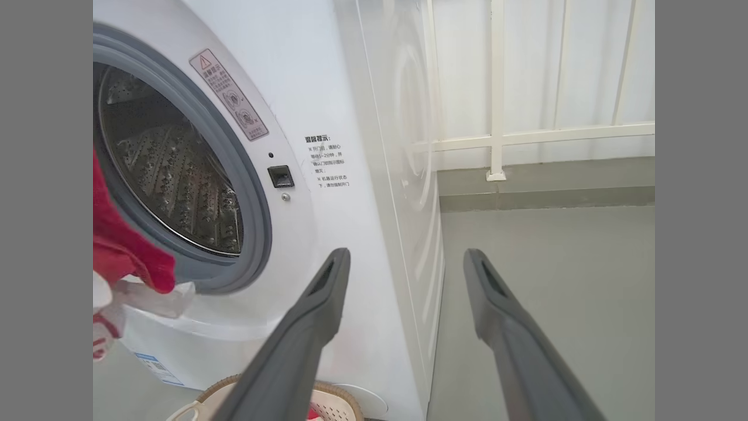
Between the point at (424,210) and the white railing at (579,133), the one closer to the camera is the point at (424,210).
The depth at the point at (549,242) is 0.88 meters.
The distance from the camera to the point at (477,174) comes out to 1.26 meters.
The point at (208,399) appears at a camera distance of 0.48 meters.
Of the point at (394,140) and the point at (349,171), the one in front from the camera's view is the point at (349,171).
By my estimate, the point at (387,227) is 0.30 meters from the camera.
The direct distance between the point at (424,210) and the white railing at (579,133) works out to 0.91 meters.
